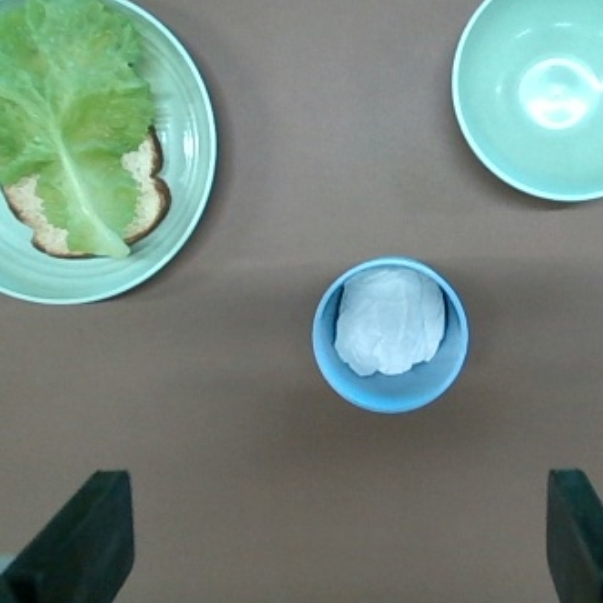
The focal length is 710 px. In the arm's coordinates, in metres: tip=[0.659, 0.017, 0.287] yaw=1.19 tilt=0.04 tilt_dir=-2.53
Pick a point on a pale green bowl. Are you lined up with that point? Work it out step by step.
Pale green bowl: pixel (572, 61)
Spot straight below the gripper: (384, 297)
Offset right in the image ≈ 0.119 m
Offset up in the image ≈ 0.139 m
Image right, in the arm's axes = (cos(yaw), sin(yaw)) = (cos(1.19), sin(1.19)) = (0.372, 0.928)
Image up, in the arm's axes = (-sin(yaw), cos(yaw)) = (-0.928, 0.372)
Move = offset right × image right + offset up × image up = 0.119 × (0.372, 0.928) + 0.139 × (-0.928, 0.372) = (-0.085, 0.162) m
New position = tip + move = (0.659, 0.017) + (-0.085, 0.162) = (0.574, 0.179) m
Length of the move = √((-0.085)² + 0.162²) = 0.183 m
Lined up (within 0.02 m)? 0.183 ≥ 0.02, so no
